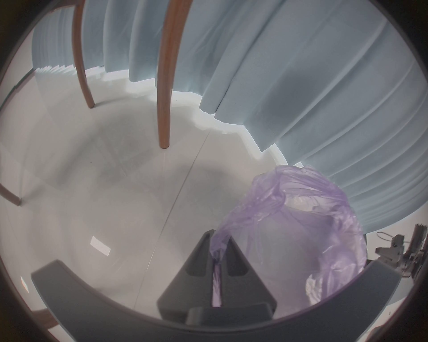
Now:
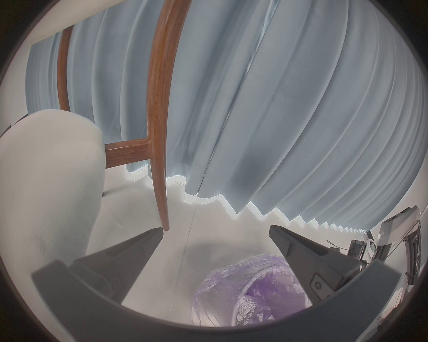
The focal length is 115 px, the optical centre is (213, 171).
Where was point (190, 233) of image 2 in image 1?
[197, 160]
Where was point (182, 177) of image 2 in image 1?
[197, 96]
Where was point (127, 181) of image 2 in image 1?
[127, 93]
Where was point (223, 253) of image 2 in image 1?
[237, 195]
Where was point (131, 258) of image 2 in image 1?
on the gripper
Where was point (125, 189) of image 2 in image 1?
[122, 100]
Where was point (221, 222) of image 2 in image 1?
[239, 156]
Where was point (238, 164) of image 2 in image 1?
[276, 82]
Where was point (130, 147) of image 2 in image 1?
moved
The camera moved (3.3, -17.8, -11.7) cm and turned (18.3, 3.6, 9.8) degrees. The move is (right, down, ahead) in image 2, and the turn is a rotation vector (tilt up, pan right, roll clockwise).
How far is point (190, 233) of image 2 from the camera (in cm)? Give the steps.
Same point in image 1: (197, 160)
Lens distortion: too large to triangulate
Estimated depth ≈ 43.9 cm
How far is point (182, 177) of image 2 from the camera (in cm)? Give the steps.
Same point in image 1: (197, 96)
Lens distortion: too large to triangulate
Estimated depth ≈ 62.1 cm
